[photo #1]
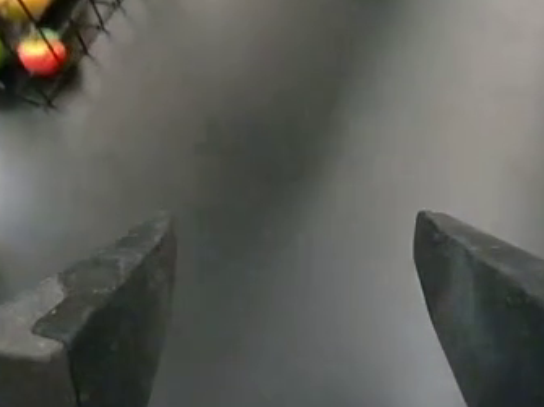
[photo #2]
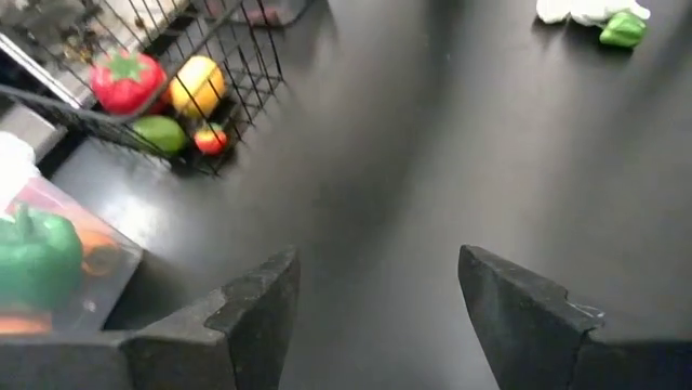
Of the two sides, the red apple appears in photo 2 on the left.
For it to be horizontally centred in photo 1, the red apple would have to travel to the right.
